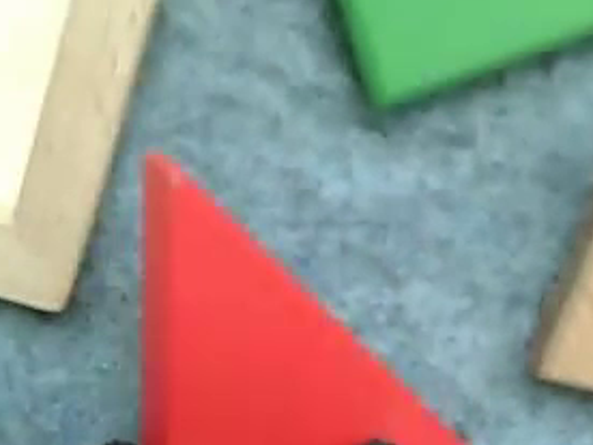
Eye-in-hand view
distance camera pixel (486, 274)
0.136 m
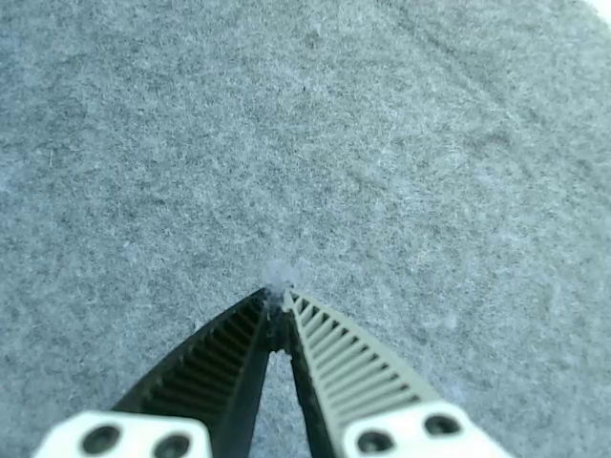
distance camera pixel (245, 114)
0.183 m
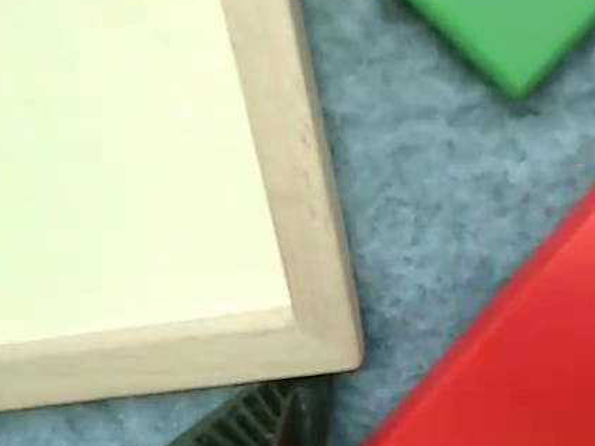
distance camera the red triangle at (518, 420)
0.101 m
